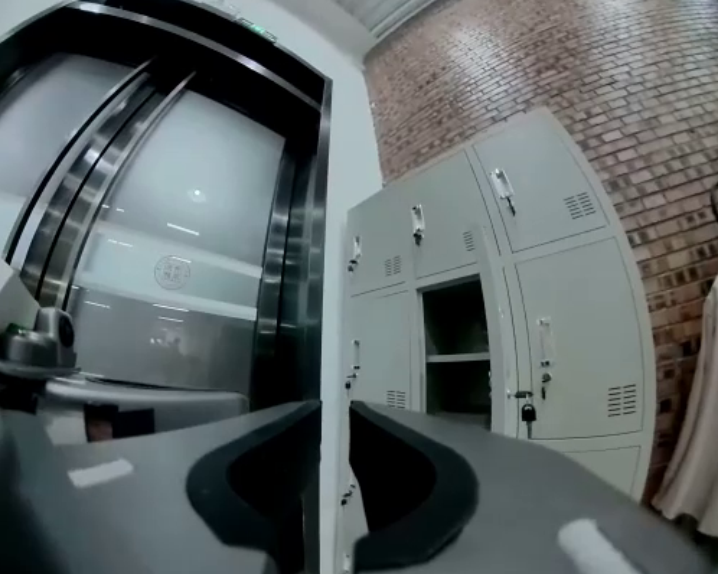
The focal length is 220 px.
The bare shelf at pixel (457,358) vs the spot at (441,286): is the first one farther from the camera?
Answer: nope
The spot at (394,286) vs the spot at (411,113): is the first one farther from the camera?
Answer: nope
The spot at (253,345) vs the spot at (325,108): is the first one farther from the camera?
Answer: nope
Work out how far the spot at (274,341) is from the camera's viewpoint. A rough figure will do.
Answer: 0.85 m
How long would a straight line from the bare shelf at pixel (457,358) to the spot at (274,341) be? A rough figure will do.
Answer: 0.69 m
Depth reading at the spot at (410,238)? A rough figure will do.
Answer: 0.74 m
